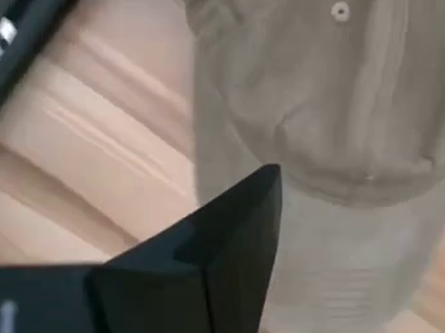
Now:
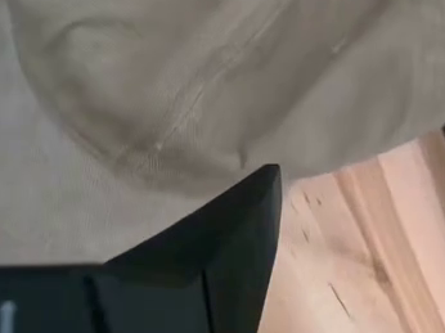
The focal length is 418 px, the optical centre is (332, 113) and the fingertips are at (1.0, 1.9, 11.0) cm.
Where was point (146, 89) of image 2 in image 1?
[345, 142]
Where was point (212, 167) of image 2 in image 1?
[413, 175]
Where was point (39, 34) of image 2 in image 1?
[266, 138]
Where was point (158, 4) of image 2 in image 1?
[322, 77]
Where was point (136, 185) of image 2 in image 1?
[366, 210]
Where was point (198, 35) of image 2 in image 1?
[358, 85]
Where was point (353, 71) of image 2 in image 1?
out of view
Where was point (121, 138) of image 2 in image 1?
[343, 181]
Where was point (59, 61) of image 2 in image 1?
[285, 148]
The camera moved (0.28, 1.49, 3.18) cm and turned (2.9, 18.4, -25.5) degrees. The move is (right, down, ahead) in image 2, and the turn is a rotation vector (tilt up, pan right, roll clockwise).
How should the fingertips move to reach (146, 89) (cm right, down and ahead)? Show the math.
Match in image 1: (345, 142)
Lens distortion: small
Without the rotation = (345, 142) rotated by (-2.9, -18.4, 25.5) degrees = (192, 137)
Parallax in y = 137 - 89 = 48 px
Pixels from centre = 137 - 113 = 24 px
Depth = (focal length · move down - pixels from centre · move ahead) / parallax = (418 · 1.49 - 24 · 3.18) / 48 = (622.82 - 76.32) / 48 = 546.5 / 48 = 11.4 cm
Right of the camera = (x - centre x) · depth / focal length = (146 - 332) · 11.4 / 418 = -5.1 cm
Down from the camera = (y - centre y) · depth / focal length = (89 - 113) · 11.4 / 418 = -0.7 cm
Offset = (right, down, depth) - fingertips = (-5.1, -0.7, 11.4) - (1.0, 1.9, 11.0) = (-6.1, -2.6, 0.4) cm
Between the fingers? no
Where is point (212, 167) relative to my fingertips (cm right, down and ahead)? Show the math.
Match in image 1: (413, 175)
Lens distortion: small
Without the rotation = (413, 175) rotated by (-2.9, -18.4, 25.5) degrees = (242, 196)
Parallax in x = 242 - 212 = 30 px
Pixels from centre = 242 - 332 = -90 px
Depth = (focal length · move right - pixels from centre · move ahead) / parallax = (418 · 0.28 - (-90) · 3.18) / 30 = (117.04 - (-286.2)) / 30 = 403.24 / 30 = 13.4 cm
Right of the camera = (x - centre x) · depth / focal length = (212 - 332) · 13.4 / 418 = -3.8 cm
Down from the camera = (y - centre y) · depth / focal length = (167 - 113) · 13.4 / 418 = 1.7 cm
Offset = (right, down, depth) - fingertips = (-3.8, 1.7, 13.4) - (1.0, 1.9, 11.0) = (-4.8, -0.2, 2.4) cm
Between the fingers? no
